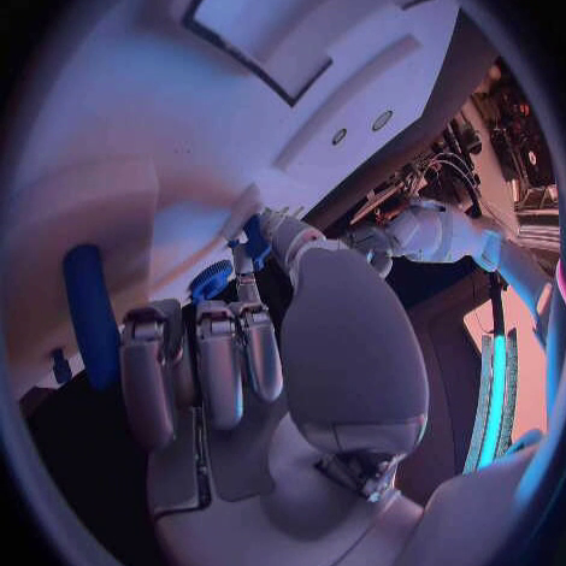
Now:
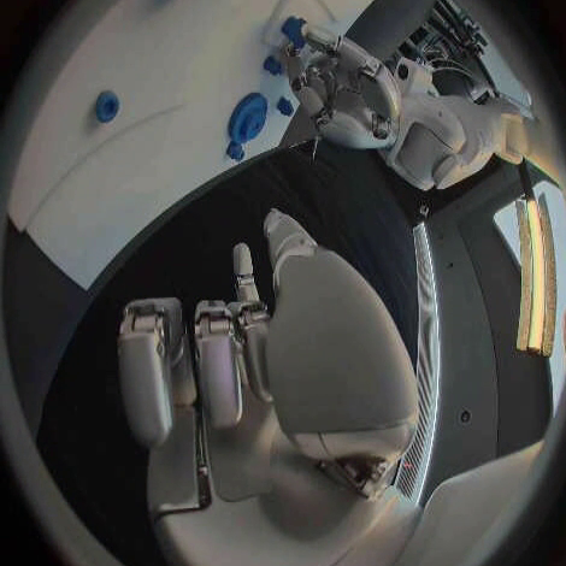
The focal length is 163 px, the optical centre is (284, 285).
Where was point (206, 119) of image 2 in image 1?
[163, 293]
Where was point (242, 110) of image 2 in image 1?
[201, 282]
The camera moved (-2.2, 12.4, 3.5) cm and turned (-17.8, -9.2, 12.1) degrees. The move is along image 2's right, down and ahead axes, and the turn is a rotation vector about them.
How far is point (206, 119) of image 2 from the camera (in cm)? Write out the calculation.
Same point in image 1: (163, 293)
Lens distortion: too large to triangulate
Estimated depth ≈ 12.6 cm
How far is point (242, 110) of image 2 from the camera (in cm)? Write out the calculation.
Same point in image 1: (201, 282)
Lens distortion: too large to triangulate
Estimated depth ≈ 14.5 cm
